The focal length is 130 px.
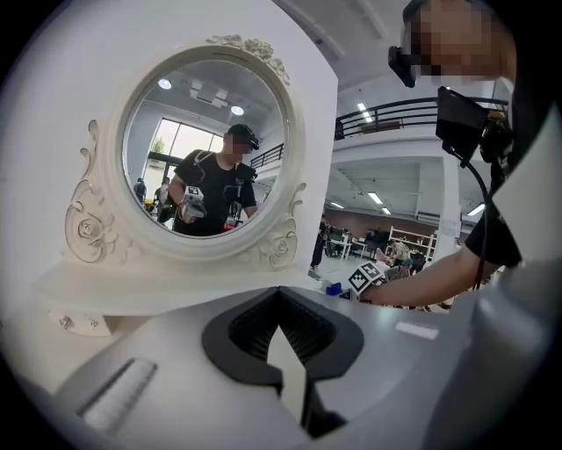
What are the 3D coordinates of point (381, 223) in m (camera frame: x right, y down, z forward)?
(4.140, 0.030, 4.523)

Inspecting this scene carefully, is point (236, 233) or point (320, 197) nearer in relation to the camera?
point (236, 233)

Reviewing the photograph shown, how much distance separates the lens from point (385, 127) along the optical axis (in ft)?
5.838

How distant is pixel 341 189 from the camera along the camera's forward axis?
3.848 metres

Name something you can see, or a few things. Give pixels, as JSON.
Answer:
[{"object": "black cable", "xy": [481, 184]}, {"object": "black head rig", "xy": [461, 122]}]

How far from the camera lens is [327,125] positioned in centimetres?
52.9

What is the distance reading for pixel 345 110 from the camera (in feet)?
10.178

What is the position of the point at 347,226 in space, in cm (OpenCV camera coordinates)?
(270.3, 13.1, 482.1)

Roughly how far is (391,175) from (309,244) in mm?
3340

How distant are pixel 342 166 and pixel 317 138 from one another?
8.870 ft

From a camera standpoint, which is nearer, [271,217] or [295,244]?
[271,217]

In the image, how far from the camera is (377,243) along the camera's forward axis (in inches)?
179.08

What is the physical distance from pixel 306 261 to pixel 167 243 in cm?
52.4

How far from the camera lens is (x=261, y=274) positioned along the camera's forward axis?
0.410 metres

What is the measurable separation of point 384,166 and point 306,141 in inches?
107.20

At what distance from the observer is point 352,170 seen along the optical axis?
2.891 m

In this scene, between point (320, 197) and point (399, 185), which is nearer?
point (320, 197)

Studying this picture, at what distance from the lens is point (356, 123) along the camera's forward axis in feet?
7.650
